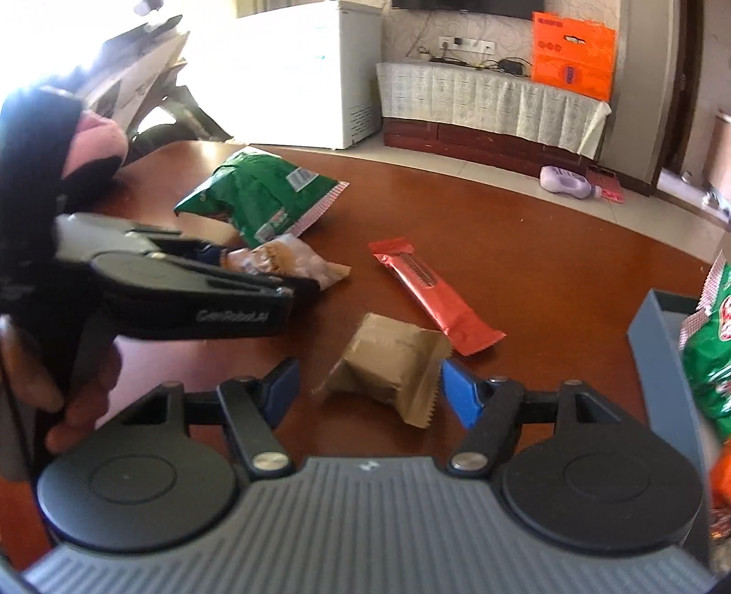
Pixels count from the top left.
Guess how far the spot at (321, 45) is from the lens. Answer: Estimated at 151.5cm.
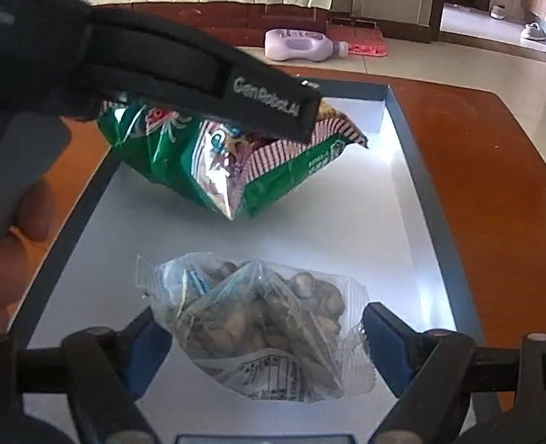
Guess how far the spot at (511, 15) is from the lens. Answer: Estimated at 317.0cm.
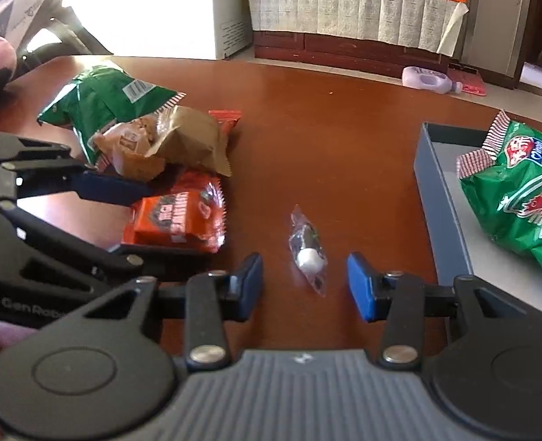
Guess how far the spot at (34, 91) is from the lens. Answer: Estimated at 45.0cm.
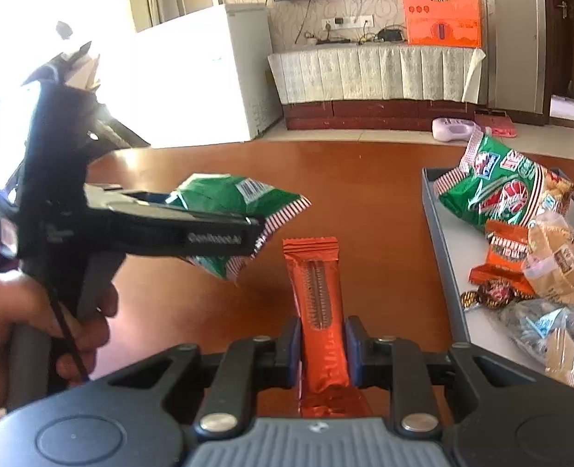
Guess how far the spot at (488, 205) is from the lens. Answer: Estimated at 28.2cm.
